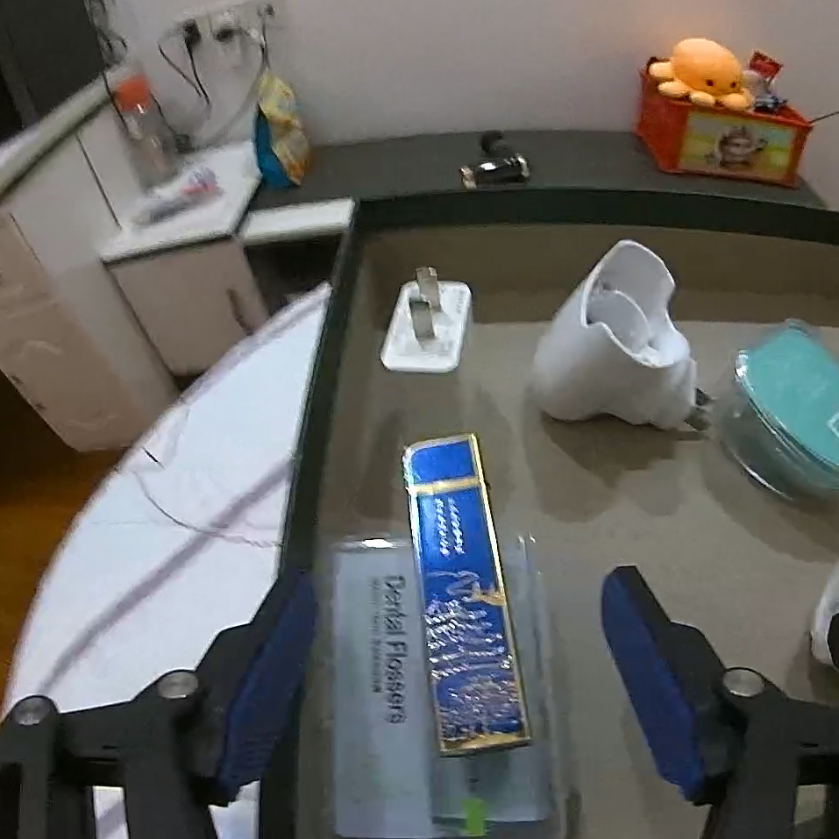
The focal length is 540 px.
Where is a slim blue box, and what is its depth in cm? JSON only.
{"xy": [474, 668], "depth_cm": 10.9}
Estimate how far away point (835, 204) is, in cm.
112.8
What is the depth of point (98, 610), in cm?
16.7
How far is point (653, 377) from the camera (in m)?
0.16
